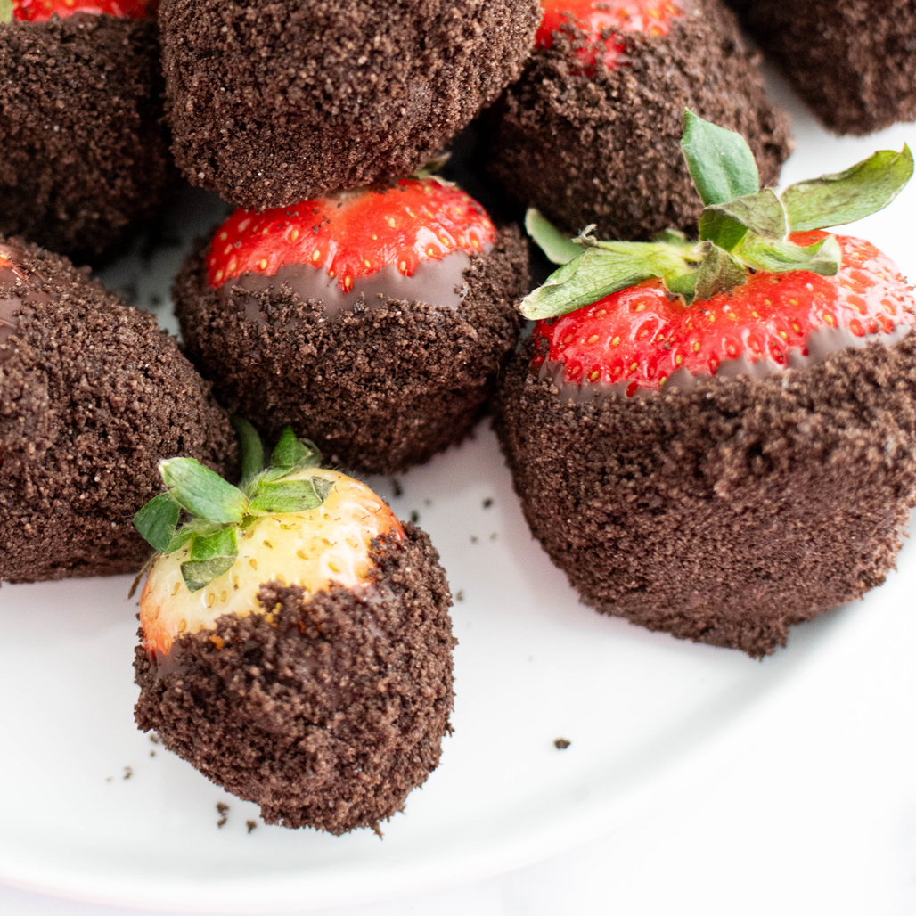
(1) Give the depth of the red strawberry near 353,233 relative to the camera.
a) 14.9 cm b) 27.2 cm c) 8.2 cm
Solution: b) 27.2 cm
(2) depth of pixel 245,591
a) 25.8 cm b) 17.7 cm
Solution: a) 25.8 cm
(3) How much distance separates the camera from pixel 789,804?
a) 29.9 cm b) 16.5 cm
Solution: a) 29.9 cm
(4) How far away from the viewer does pixel 503,772 sit?
a) 15.0 cm b) 4.2 cm c) 28.5 cm d) 7.9 cm
Solution: c) 28.5 cm
(5) How much distance separates the camera from pixel 829,913?
a) 17.3 cm b) 29.6 cm
Solution: b) 29.6 cm
